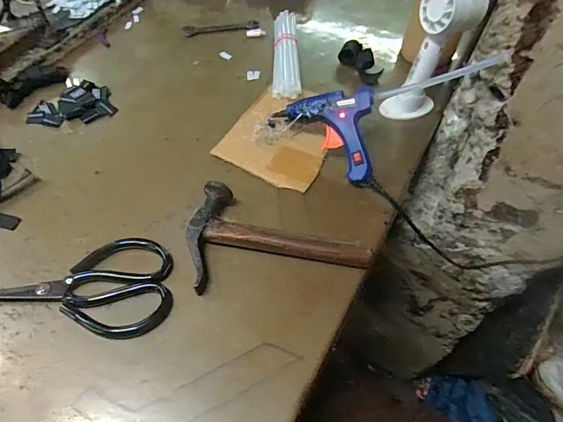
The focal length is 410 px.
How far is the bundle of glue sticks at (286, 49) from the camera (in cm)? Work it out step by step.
Opposite edges: (287, 10), (287, 99)
Physical size across the line of sight ≈ 13.0 cm
Size in the image = 99 − 10 = 89 px
Distance from the camera = focal length × physical size / size in the image = 410 × 13.0 / 89 = 59.9 cm
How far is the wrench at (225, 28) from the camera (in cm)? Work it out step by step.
Opposite edges: (183, 32), (259, 26)
Physical size across the line of sight ≈ 12.4 cm
Size in the image = √((259 − 183)² + (32 − 26)²) = 76 px
Distance from the camera = focal length × physical size / size in the image = 410 × 12.4 / 76 = 66.9 cm
